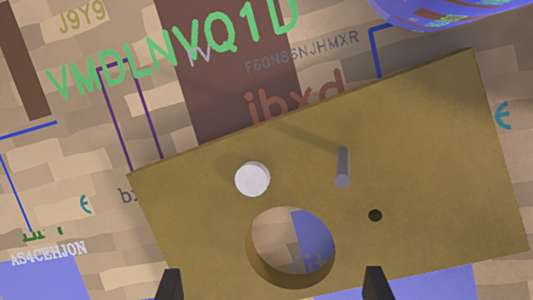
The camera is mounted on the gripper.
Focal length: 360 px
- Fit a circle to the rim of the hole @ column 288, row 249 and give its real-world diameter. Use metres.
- Approximately 0.05 metres
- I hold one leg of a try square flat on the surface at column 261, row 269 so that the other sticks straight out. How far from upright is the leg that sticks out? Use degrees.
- Approximately 90°
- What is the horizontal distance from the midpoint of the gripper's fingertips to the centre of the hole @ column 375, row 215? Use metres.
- Approximately 0.04 metres
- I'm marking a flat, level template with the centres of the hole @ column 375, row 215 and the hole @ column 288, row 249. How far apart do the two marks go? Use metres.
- Approximately 0.05 metres
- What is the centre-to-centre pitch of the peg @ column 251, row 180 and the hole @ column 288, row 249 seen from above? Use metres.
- Approximately 0.05 metres
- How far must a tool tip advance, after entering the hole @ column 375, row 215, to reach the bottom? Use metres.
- Approximately 0.01 metres
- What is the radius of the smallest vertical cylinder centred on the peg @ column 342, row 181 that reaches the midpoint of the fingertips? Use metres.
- Approximately 0.04 metres
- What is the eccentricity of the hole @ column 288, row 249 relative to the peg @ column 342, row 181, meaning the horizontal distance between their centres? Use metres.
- Approximately 0.06 metres
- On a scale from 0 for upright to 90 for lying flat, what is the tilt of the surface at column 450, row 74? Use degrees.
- Approximately 90°
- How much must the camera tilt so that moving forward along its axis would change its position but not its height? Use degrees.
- Approximately 71°
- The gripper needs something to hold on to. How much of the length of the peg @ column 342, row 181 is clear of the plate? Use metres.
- Approximately 0.05 metres
